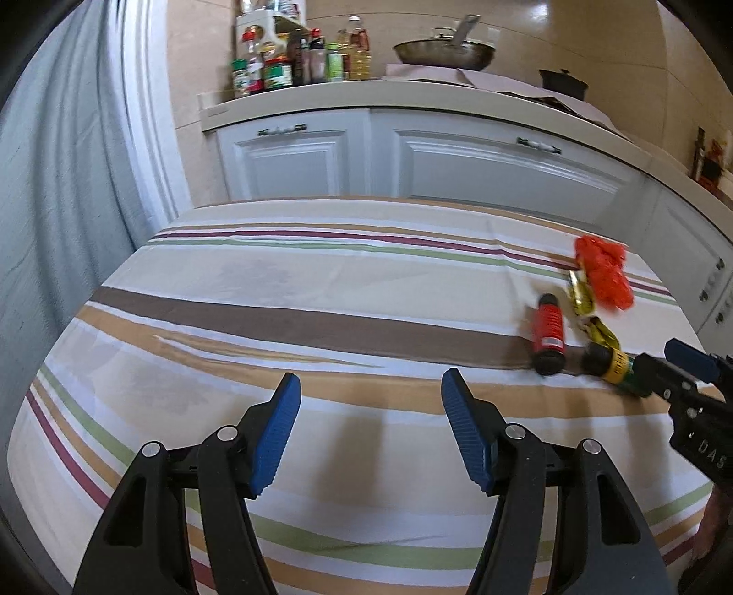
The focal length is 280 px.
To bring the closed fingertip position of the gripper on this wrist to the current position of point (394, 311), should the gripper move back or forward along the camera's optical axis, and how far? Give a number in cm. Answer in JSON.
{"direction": "forward", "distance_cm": 7.2}

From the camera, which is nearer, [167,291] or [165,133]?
[167,291]

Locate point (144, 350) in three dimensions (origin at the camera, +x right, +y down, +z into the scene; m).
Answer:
(-0.183, 0.035, 0.171)

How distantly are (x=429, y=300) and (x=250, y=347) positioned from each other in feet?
0.44

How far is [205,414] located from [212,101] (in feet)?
2.47

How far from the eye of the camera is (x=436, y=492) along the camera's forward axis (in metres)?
0.11

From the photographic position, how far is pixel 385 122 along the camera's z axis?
51.5 centimetres

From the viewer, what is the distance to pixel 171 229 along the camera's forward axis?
0.34 metres

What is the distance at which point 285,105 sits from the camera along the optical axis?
482 millimetres

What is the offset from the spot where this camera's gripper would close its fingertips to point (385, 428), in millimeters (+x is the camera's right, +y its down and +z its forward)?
(8, 29, 8)

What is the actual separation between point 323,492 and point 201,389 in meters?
0.10

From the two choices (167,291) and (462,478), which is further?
(167,291)

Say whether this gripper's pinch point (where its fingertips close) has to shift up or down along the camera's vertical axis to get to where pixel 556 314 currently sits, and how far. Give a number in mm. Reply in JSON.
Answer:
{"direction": "up", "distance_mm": 30}

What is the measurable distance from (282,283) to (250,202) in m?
0.23

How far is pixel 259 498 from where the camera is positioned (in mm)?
107

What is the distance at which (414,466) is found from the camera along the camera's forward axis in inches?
4.80

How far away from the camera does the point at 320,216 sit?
0.32 metres

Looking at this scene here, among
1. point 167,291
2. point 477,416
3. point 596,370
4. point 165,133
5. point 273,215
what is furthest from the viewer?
point 165,133

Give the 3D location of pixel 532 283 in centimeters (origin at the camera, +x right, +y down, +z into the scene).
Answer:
(14.9, -2.2, 22.8)

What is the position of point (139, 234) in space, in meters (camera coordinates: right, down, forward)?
(-0.440, -0.139, 0.385)

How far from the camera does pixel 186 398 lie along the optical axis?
14.5 centimetres

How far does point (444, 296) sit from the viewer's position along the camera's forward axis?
0.21m

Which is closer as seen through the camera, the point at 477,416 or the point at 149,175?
the point at 477,416

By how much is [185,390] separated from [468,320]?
20.2cm

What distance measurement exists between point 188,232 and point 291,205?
0.15 meters

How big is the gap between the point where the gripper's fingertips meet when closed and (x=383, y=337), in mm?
57

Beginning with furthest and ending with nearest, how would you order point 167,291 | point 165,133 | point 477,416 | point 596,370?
1. point 165,133
2. point 167,291
3. point 596,370
4. point 477,416
